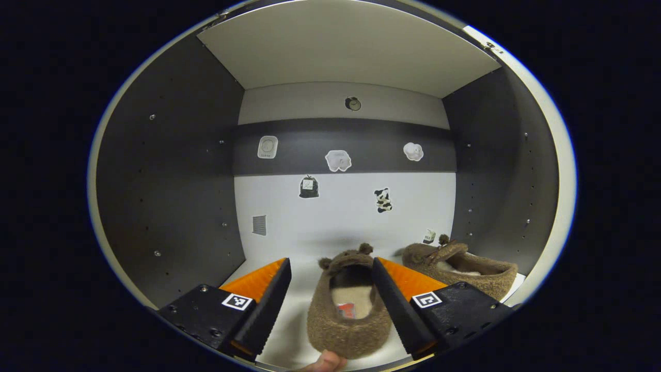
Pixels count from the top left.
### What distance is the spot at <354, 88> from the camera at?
28 centimetres

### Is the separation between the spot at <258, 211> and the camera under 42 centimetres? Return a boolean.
True

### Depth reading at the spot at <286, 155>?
28 centimetres

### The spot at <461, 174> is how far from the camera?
29 centimetres

